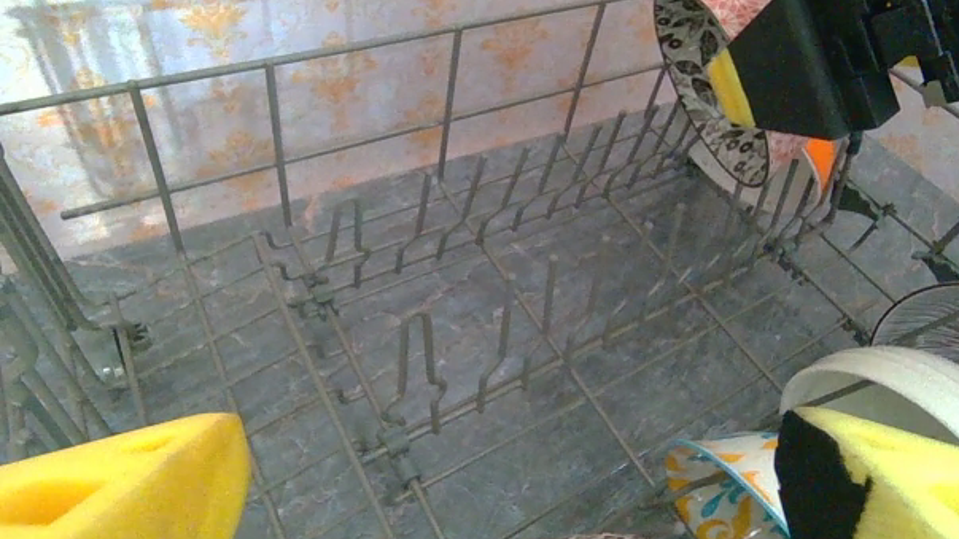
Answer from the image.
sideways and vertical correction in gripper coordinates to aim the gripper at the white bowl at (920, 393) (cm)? It's 17.3 centimetres to the right and 11.1 centimetres down.
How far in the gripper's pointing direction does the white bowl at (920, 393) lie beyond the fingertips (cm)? The white bowl at (920, 393) is 13.5 centimetres ahead.
